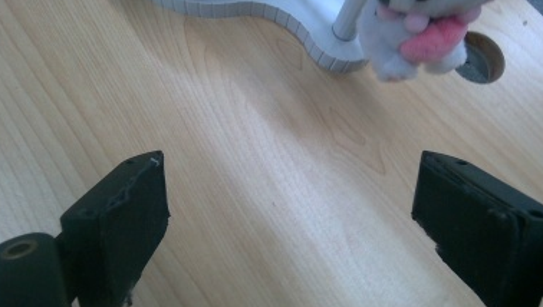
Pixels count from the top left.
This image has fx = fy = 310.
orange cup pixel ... not in this picture
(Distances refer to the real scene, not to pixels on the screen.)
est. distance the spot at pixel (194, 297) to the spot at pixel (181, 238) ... 3.7 cm
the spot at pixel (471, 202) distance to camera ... 7.5 cm
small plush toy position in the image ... (418, 26)
